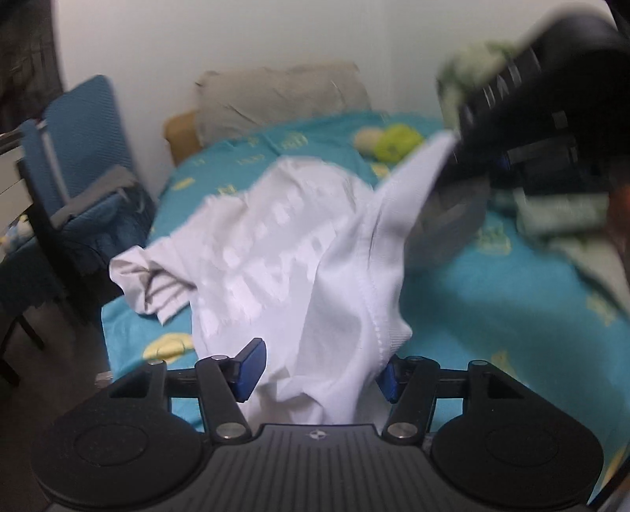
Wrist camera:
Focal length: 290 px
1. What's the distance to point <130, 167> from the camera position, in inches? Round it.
~41 in.
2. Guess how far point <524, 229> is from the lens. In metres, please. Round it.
~0.34 m.
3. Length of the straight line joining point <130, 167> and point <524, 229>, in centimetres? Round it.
~138 cm.
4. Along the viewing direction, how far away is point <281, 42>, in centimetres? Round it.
~99 cm.
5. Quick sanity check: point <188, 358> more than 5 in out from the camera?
Yes.
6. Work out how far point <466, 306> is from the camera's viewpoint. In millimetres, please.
~255 mm.
